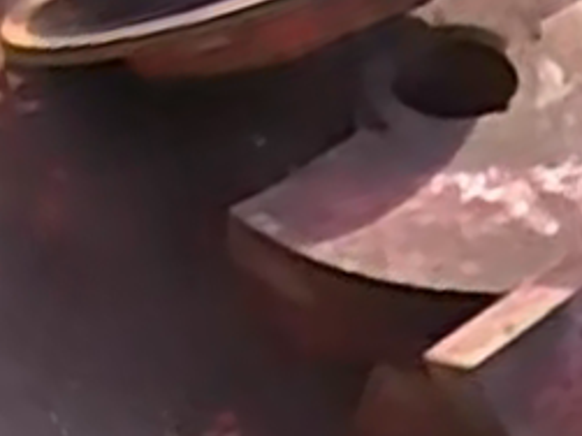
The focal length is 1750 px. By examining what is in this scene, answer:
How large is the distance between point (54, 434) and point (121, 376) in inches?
1.88

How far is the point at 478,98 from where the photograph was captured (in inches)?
37.99

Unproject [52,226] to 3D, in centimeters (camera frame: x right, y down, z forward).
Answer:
(-13.8, 0.5, 100.8)

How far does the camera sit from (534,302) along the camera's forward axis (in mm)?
821

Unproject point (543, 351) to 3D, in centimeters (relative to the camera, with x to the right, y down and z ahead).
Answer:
(11.3, 6.0, 80.9)

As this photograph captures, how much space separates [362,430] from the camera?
0.903m

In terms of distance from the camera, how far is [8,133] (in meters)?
1.077

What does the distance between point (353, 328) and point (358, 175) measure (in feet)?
0.264

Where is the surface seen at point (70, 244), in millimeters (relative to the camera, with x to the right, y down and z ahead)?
(-125, 15, 990)

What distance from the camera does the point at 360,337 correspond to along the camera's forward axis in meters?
0.904

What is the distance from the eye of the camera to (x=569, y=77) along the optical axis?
97.8 cm

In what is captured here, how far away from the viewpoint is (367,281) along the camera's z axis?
34.59 inches

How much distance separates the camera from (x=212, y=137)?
1.007 m

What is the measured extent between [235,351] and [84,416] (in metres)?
0.087

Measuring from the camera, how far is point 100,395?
928mm
